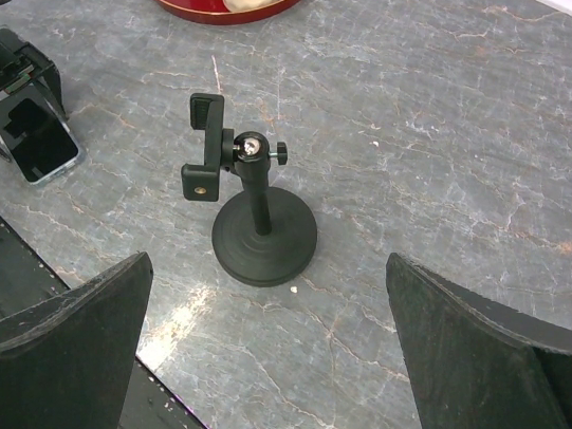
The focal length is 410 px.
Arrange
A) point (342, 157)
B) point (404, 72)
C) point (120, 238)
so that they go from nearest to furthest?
point (120, 238) → point (342, 157) → point (404, 72)

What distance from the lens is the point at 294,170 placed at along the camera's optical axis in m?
0.48

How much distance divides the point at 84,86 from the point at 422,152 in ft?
1.47

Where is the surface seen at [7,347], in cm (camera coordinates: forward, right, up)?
(7.0, -4.8, -2.3)

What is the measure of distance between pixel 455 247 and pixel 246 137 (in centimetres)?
27.2

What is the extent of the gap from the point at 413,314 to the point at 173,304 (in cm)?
34.2

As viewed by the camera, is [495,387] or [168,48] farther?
[168,48]

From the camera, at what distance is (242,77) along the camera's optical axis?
54.3cm

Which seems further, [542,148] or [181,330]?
[542,148]

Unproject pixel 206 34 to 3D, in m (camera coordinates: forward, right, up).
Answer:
(0.576, -0.113, 0.256)

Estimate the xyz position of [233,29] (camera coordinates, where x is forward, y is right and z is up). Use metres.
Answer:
(0.580, -0.076, 0.265)

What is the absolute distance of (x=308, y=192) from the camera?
1.548 feet

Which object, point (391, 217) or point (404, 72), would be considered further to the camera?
point (404, 72)

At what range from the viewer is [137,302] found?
0.13 m

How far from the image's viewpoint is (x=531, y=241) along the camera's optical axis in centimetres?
44.6

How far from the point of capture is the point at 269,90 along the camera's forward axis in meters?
0.53

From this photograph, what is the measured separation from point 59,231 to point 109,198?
65 millimetres

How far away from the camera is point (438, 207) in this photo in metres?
0.46

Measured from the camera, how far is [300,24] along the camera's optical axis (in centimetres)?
58.1

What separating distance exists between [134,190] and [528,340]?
1.510ft

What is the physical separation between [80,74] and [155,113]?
13.4 cm

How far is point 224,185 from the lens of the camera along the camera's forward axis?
1.565 ft

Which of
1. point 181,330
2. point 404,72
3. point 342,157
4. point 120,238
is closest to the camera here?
point 181,330
